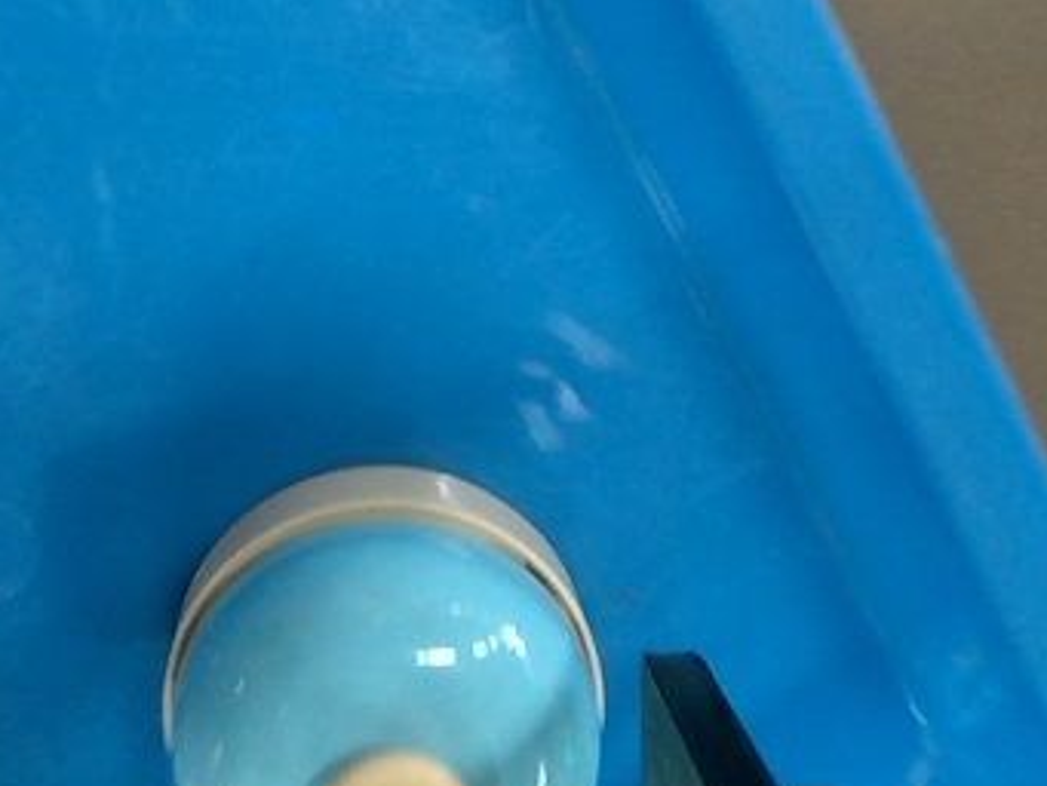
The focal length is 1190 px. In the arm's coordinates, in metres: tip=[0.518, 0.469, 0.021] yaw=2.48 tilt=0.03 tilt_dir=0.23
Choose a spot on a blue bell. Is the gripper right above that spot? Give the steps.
Blue bell: pixel (385, 695)
Going straight down, the gripper lands at: (291, 679)
Error right in the image ~ 0.013 m
Error up in the image ~ 0.008 m
Image right, in the arm's axes = (cos(yaw), sin(yaw)) = (cos(2.48), sin(2.48)) = (-0.789, 0.614)
Image up, in the arm's axes = (-sin(yaw), cos(yaw)) = (-0.614, -0.789)
Move = error right * image right + error up * image up = 0.013 * (-0.789, 0.614) + 0.008 * (-0.614, -0.789) = (-0.015, 0.002) m
Target = tip + move = (0.518, 0.469) + (-0.015, 0.002) = (0.503, 0.471) m
Length of the move = sqrt((-0.015)**2 + 0.002**2) = 0.015 m
Lined up (within 0.02 m)? 0.015 < 0.02, so yes
